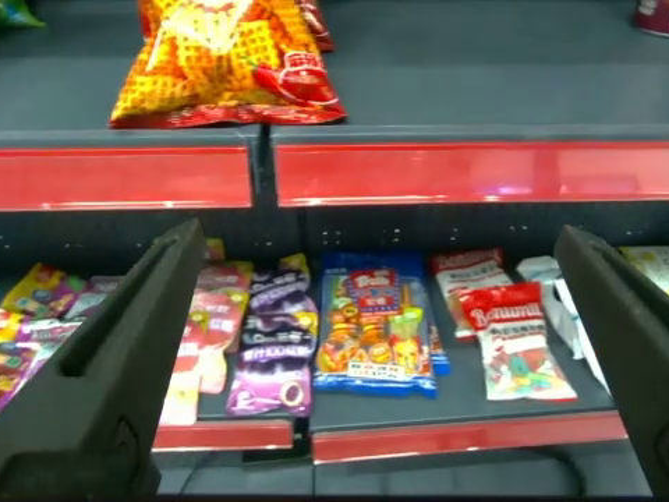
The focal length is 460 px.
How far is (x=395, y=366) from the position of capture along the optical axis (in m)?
0.520

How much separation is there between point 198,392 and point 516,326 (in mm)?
389

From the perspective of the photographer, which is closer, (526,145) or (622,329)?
(622,329)

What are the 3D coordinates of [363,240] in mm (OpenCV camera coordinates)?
(41, -14, 641)

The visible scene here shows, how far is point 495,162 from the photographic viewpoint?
27.0 centimetres

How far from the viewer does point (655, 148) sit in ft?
0.888

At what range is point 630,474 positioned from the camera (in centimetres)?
76.0

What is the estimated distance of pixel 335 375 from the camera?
51.5cm

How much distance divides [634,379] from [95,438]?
100 mm

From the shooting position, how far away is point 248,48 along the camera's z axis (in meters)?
0.255

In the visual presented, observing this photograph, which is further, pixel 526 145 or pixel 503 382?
pixel 503 382

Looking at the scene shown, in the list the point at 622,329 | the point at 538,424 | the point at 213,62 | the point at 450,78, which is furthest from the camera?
the point at 538,424

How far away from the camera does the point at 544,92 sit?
310 mm

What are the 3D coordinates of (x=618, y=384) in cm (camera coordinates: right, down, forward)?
(6.3, 2.9, 9.8)

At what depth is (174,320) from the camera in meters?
0.107

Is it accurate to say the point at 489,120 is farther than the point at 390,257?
No

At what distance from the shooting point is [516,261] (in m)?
0.664

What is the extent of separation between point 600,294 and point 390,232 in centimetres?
53.1

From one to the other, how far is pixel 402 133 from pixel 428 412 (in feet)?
1.148

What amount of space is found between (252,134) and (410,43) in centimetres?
17.6

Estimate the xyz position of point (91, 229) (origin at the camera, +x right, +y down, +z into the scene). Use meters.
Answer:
(-0.330, -0.029, 0.634)

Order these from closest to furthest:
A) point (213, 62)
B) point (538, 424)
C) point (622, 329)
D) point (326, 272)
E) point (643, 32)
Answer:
point (622, 329) → point (213, 62) → point (643, 32) → point (538, 424) → point (326, 272)

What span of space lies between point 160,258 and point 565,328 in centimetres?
56.8
